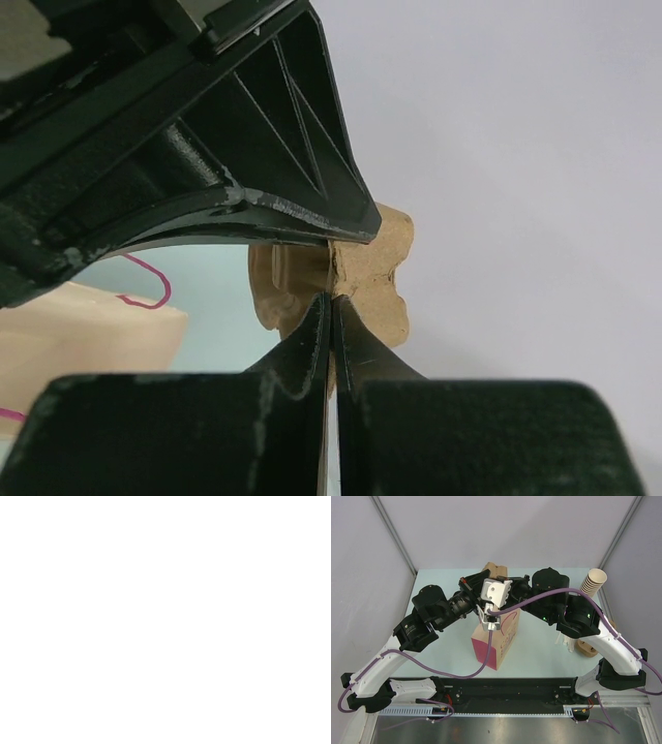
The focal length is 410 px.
Tell which is farther away: pixel column 302, row 356 or the carrier at pixel column 382, row 271.
Answer:
the carrier at pixel column 382, row 271
Straight-line distance, the carrier at pixel column 382, row 271 to pixel column 302, row 356?
Answer:
85 mm
In this image, is pixel column 489, row 271 over 500 mm away from the camera?
Answer:
yep
Estimate the camera's range to pixel column 637, row 333.
Answer:
545 mm
Not the pixel distance, the real one: how far is pixel column 624, row 20 from pixel column 489, row 271?
Answer:
375 mm
